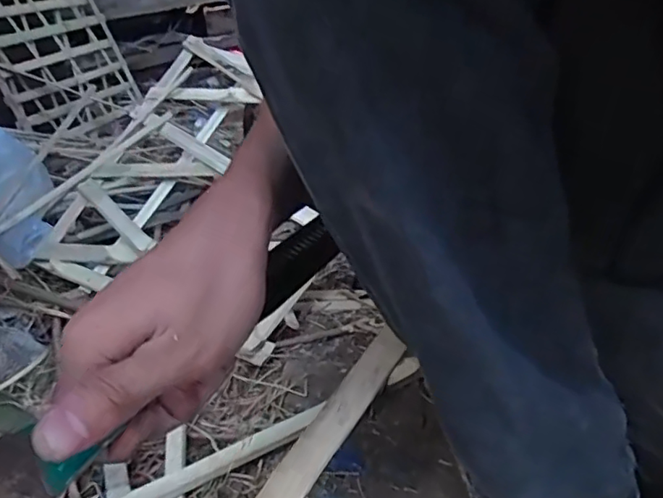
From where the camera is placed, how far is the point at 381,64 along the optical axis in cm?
20.0

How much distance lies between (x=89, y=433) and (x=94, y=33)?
155.5cm

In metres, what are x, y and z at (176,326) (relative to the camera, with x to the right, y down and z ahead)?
(-0.060, 0.030, 0.217)

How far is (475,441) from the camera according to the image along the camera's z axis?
31.0 centimetres

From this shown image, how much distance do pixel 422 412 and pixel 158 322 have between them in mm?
382

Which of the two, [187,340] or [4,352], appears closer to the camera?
[187,340]

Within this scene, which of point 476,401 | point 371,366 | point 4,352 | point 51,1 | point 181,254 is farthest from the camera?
point 51,1

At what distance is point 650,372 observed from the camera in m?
0.397

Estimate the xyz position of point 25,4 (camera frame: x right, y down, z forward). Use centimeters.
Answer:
(-72.2, -57.5, 131.1)

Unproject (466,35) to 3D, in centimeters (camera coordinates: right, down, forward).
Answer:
(4.5, -7.2, 20.6)

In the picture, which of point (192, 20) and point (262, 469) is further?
point (192, 20)

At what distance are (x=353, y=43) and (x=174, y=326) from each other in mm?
121

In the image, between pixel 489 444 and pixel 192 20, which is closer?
pixel 489 444

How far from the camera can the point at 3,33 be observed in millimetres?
1231

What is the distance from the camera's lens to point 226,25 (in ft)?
6.820

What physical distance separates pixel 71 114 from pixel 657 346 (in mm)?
1363

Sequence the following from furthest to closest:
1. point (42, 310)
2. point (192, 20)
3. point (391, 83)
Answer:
1. point (192, 20)
2. point (42, 310)
3. point (391, 83)

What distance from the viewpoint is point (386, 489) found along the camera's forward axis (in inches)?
18.30

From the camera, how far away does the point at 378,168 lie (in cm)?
21.7

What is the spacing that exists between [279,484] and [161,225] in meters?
0.741

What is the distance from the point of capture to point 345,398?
13.37 inches

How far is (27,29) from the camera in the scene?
1.303m

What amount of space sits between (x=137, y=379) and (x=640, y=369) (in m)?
0.341
